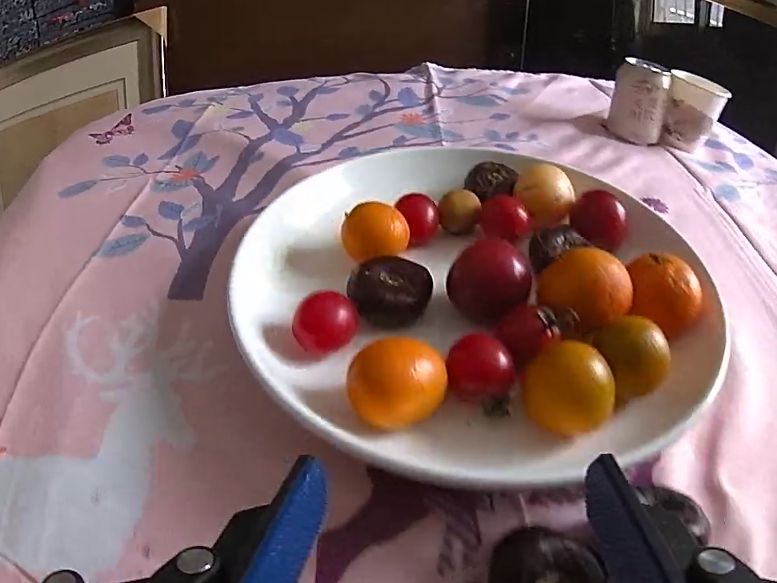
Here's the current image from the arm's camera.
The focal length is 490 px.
[request] If a laser pointer held at the paper cup put its dot on the small red tomato @ (326, 322), in which direction across the image was it shining, right or left?
[reply] left
[request] In a horizontally mirrored copy of this shot, the small red tomato @ (326, 322) sits on which side of the paper cup, right or left?
[reply] right
[request] Using top-left origin pixel coordinates, which of the small red tomato @ (326, 322) or the paper cup has the minimum vertical coordinate?
[reply] the paper cup
[request] To get the paper cup sharp after focusing on the small red tomato @ (326, 322), would the focus have to move closer in?
[reply] no
